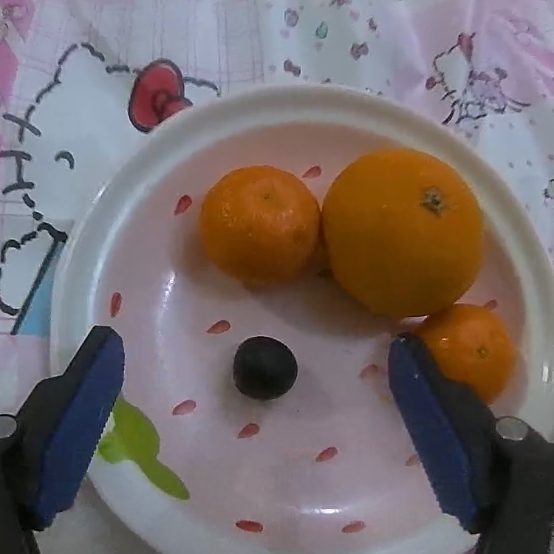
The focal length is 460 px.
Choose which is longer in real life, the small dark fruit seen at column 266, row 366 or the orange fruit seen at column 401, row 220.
The orange fruit.
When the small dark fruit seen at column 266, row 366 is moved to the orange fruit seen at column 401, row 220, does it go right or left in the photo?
Right.
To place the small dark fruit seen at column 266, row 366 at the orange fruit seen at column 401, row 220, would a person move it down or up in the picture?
Up.
